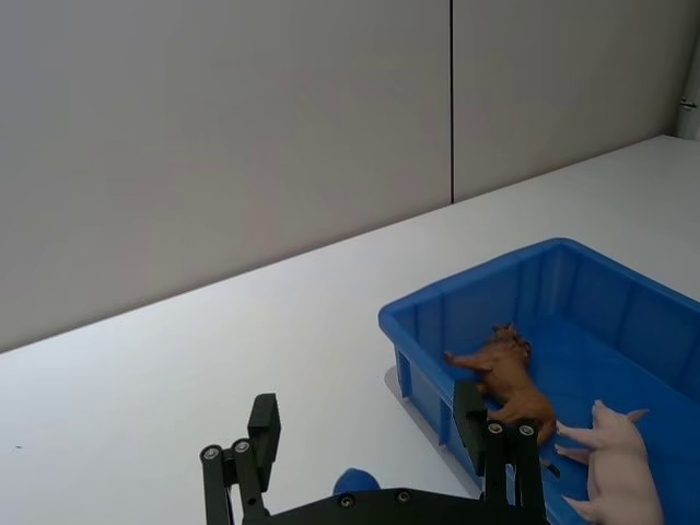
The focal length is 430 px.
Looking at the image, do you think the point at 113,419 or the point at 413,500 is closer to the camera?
the point at 413,500

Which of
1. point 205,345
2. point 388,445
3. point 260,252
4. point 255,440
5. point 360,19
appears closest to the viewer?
point 255,440

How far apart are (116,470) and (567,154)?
67.0 centimetres

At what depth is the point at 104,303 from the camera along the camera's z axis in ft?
1.433

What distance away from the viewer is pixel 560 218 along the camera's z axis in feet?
1.708

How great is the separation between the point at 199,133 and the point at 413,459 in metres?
0.341

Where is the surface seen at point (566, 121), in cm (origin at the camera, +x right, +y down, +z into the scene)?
(30.8, -19.3, 61.5)

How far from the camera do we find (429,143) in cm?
53.5

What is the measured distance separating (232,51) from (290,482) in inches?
14.34

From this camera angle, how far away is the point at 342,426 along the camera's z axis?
30.5 cm

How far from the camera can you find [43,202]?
379 mm

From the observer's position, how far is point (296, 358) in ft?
1.203

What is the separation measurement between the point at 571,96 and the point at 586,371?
438 millimetres

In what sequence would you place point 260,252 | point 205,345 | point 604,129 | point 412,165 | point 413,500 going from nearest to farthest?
point 413,500
point 205,345
point 260,252
point 412,165
point 604,129

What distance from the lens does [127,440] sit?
1.021 ft

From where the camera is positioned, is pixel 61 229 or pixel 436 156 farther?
pixel 436 156

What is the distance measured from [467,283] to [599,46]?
0.474 m

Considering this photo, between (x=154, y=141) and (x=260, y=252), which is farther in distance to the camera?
(x=260, y=252)

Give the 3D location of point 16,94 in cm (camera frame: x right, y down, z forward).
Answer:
(-26.7, -12.9, 34.1)

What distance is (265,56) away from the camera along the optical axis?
0.412 meters

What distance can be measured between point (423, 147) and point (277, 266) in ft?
0.758

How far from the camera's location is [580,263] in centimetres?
33.3

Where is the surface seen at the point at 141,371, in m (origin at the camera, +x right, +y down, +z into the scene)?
(-0.181, 0.099, 0.368)
